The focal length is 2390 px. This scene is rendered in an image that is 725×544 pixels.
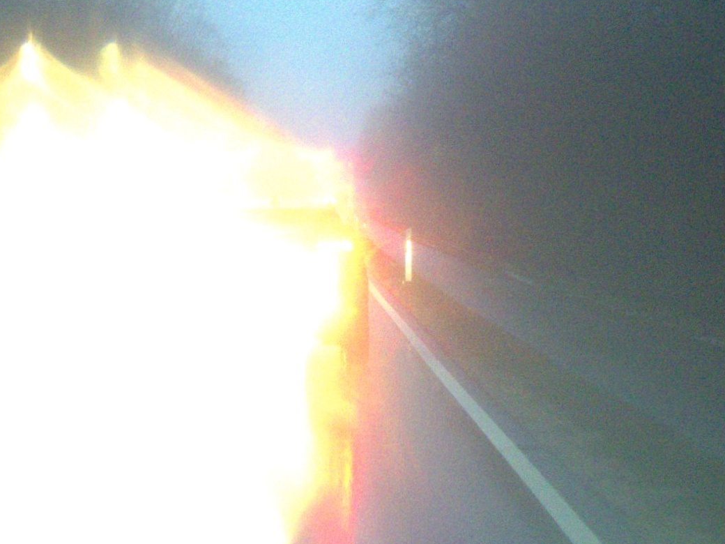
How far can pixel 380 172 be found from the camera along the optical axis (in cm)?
2121

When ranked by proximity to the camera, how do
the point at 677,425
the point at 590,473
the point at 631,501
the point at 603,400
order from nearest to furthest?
the point at 631,501 < the point at 590,473 < the point at 677,425 < the point at 603,400

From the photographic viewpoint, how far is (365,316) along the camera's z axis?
20995 mm

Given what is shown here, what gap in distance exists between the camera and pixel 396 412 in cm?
2108

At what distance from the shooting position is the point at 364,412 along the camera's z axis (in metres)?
21.1

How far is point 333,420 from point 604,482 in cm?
744

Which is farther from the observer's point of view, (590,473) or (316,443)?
(316,443)

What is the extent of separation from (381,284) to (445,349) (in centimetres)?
80

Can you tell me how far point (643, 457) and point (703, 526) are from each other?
2.97m

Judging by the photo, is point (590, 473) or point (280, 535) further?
point (280, 535)

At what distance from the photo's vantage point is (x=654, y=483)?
1346 centimetres

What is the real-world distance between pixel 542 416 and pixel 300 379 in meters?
3.93

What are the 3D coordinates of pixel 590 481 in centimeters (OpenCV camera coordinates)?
(131, 119, 1370)

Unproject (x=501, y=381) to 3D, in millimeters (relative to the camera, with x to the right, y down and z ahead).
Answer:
(1239, 972, 21317)

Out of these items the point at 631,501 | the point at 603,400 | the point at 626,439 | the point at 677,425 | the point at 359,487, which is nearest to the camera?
the point at 631,501

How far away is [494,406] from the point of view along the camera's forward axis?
1762 cm

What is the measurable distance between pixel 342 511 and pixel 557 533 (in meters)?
9.79

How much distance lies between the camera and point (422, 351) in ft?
68.7

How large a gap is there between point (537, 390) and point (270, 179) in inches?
122

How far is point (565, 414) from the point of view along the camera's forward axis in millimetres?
17149

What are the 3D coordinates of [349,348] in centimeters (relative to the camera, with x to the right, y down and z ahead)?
(-12, 67, 2108)

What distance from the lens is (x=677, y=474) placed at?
1366 cm

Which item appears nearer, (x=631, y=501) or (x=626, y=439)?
(x=631, y=501)
